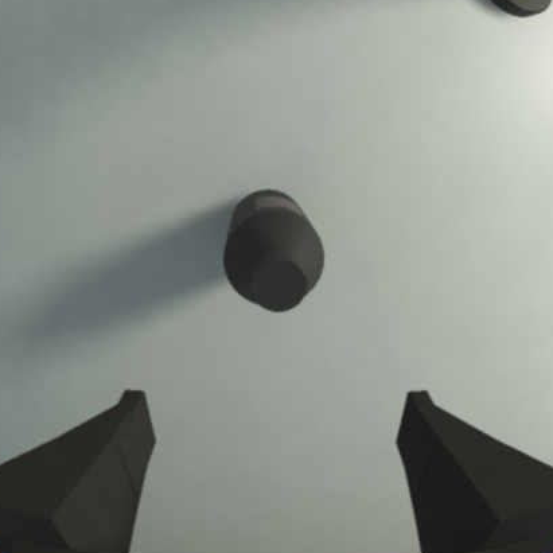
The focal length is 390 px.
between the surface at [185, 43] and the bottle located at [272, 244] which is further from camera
the surface at [185, 43]
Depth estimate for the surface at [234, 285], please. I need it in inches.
about 9.7 in
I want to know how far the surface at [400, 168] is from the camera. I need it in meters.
about 0.331 m
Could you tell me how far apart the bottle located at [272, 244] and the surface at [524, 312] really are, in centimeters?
about 34.5 cm
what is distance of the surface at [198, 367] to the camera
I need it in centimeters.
about 38.9 cm
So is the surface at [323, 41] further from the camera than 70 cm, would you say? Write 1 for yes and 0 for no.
0
